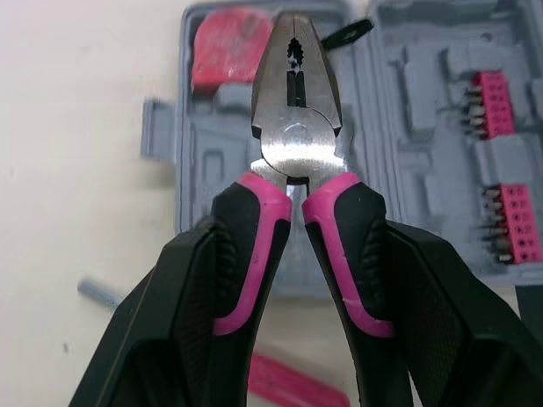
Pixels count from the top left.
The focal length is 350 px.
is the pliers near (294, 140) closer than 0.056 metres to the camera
No

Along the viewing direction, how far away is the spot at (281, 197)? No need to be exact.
9 centimetres

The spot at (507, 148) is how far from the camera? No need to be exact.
21 centimetres

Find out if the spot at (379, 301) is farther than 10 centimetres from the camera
No

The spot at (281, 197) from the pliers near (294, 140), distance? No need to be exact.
2 centimetres

